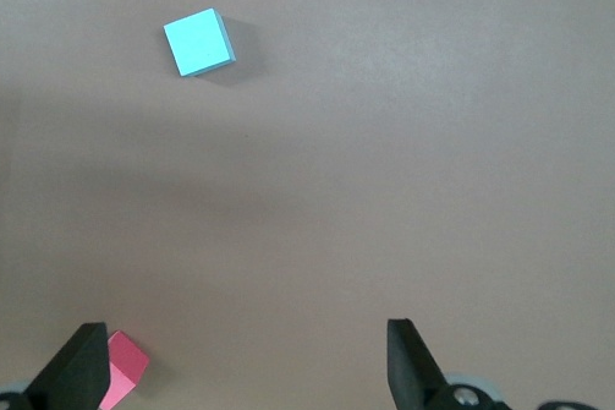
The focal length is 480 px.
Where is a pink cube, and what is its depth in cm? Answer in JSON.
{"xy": [128, 362], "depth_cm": 61.8}
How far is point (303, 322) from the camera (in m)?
0.64
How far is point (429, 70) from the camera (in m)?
0.58
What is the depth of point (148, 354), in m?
0.65
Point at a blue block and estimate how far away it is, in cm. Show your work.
Location: (197, 38)
Opposite edges: (172, 52), (226, 33)
Size in pixels = √((226 - 172)² + (52 - 33)²) = 57 px
Physical size ≈ 6.4 cm
Distance from the camera = focal length · physical size / size in pixels = 480 · 6.4 / 57 = 53.9 cm
